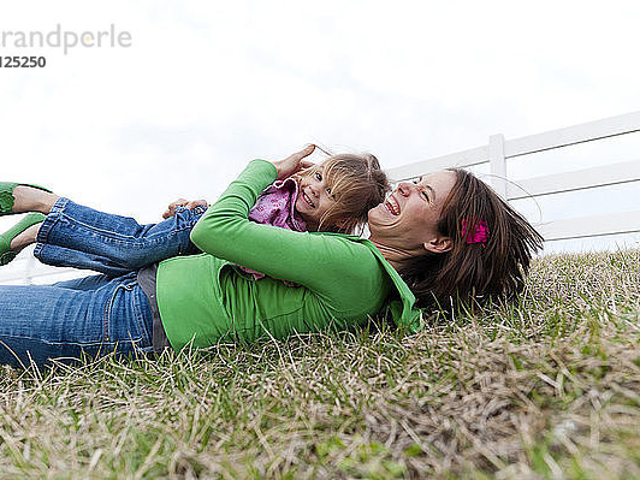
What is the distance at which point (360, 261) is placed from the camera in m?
2.18

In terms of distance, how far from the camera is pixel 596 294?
253cm

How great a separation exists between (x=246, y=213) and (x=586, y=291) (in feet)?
4.93

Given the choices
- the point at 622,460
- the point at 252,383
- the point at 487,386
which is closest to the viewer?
the point at 622,460

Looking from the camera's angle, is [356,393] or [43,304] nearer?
[356,393]

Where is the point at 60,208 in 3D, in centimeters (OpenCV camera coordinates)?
(-110, -13, 257)

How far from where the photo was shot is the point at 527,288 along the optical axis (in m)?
2.78

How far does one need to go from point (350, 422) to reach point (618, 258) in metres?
2.77

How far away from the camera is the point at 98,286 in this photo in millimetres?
2725

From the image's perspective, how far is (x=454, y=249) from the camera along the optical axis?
8.09 ft

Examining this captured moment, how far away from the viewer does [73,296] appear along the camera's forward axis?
2402mm

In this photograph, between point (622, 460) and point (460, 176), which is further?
point (460, 176)

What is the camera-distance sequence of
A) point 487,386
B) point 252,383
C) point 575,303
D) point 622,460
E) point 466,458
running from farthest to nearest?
point 575,303 → point 252,383 → point 487,386 → point 466,458 → point 622,460

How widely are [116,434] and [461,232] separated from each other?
1505 millimetres

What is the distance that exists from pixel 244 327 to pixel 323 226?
694 mm

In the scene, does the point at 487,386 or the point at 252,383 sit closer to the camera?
the point at 487,386

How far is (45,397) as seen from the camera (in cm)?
196

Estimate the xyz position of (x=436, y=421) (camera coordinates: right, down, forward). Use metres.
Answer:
(0.27, 0.42, 1.42)

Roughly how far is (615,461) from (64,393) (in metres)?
1.64

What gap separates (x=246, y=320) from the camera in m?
2.34

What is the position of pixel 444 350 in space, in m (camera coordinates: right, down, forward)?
(0.38, 0.34, 1.84)

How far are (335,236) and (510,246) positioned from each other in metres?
0.78

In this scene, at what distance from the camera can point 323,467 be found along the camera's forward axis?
1293 mm
